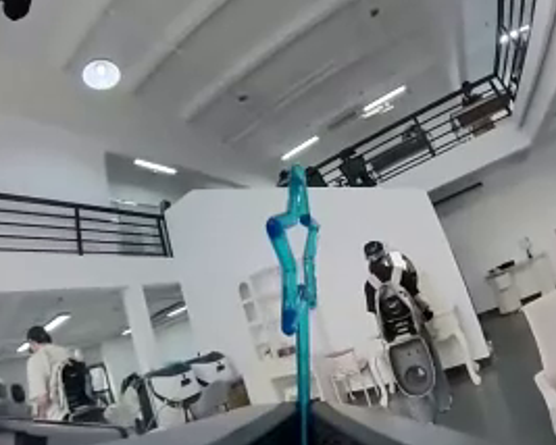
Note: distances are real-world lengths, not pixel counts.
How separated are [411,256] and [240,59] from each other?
489.6 centimetres

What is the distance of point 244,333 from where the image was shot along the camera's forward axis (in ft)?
13.260

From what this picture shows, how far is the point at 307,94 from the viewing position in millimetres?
6988

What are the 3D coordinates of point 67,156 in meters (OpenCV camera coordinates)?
(-3.332, -1.077, 4.556)

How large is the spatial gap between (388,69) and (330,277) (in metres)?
5.580

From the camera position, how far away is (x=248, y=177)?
8.044m

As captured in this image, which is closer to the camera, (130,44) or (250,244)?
(250,244)

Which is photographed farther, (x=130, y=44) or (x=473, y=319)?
(x=130, y=44)

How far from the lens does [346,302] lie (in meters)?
3.435

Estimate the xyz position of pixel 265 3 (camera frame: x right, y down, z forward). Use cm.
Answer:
(-26.4, -372.1, 483.6)

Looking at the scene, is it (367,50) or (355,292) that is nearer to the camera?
(355,292)

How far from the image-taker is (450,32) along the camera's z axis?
4.867m

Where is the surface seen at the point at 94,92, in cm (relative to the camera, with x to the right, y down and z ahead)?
(-335.2, -240.4, 524.6)

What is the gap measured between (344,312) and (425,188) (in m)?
2.412

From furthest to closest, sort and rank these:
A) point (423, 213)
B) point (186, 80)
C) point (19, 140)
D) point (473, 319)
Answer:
1. point (186, 80)
2. point (19, 140)
3. point (423, 213)
4. point (473, 319)

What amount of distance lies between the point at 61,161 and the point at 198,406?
4126 mm

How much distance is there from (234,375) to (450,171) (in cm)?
431.7

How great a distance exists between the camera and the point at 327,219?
3.697 metres

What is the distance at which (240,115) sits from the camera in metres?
7.148

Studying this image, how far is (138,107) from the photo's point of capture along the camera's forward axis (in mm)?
5994

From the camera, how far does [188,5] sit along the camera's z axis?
14.831ft

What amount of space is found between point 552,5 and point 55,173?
6077 millimetres

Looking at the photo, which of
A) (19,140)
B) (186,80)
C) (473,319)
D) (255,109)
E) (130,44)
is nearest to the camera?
(473,319)
